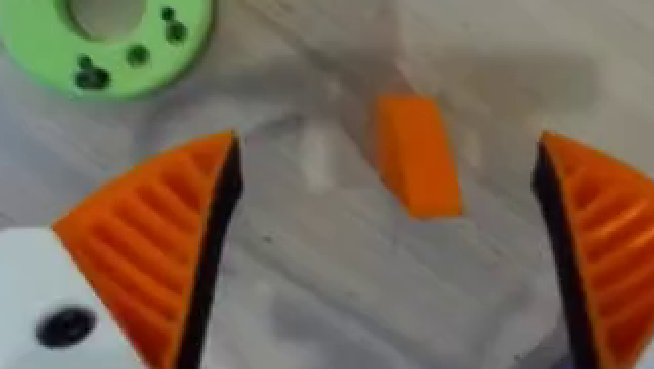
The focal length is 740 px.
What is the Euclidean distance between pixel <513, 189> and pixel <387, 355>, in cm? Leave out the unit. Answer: 10.1
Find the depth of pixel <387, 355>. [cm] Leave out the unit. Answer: 36.7
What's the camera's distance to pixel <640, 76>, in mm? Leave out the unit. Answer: 350
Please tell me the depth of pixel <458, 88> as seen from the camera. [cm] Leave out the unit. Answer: 34.5
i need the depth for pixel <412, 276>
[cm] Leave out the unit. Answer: 36.0
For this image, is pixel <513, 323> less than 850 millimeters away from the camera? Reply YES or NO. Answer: YES
